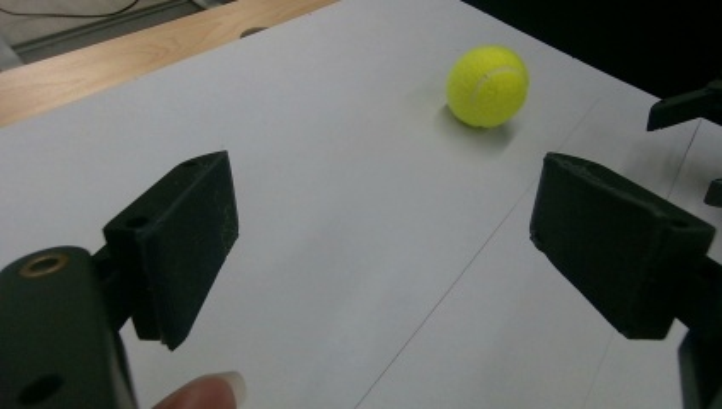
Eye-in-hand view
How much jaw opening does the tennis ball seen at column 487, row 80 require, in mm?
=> 62 millimeters
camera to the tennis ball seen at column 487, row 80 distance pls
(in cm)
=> 28.5 centimeters
